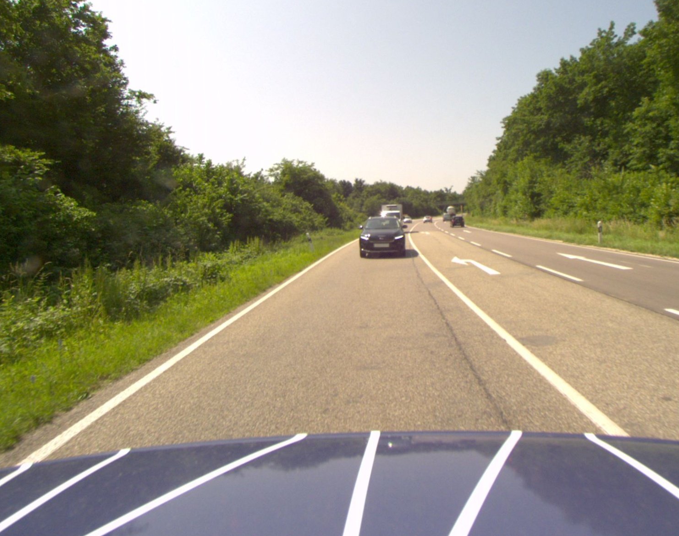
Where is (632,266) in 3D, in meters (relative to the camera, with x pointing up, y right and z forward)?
(0.03, 8.66, 11.57)

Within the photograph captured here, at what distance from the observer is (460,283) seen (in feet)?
33.8

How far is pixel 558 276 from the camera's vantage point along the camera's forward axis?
1048cm

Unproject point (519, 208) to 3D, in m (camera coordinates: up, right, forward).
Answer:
(6.18, 18.92, 41.46)

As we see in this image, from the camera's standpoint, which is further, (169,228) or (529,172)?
(529,172)

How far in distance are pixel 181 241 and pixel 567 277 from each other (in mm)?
13157

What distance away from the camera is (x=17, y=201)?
32.8 feet

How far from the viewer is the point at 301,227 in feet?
119

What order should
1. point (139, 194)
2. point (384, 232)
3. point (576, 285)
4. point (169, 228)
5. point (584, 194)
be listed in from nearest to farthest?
point (576, 285)
point (384, 232)
point (169, 228)
point (139, 194)
point (584, 194)

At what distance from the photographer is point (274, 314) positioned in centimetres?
812

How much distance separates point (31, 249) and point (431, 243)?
19.4 metres

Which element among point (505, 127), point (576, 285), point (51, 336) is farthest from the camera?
point (505, 127)

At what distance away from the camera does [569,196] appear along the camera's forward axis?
107 feet

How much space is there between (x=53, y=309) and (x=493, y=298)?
8991mm

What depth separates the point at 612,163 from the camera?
1507 inches

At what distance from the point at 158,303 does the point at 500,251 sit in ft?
46.6

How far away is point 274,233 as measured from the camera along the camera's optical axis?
2697cm

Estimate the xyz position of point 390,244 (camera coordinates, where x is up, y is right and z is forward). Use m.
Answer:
(1.06, 2.30, 17.72)

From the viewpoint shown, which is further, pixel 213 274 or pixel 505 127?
pixel 505 127

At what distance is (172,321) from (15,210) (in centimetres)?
490

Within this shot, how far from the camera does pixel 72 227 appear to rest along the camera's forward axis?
11356 millimetres

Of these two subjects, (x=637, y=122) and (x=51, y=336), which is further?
(x=637, y=122)

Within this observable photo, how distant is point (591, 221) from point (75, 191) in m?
29.9
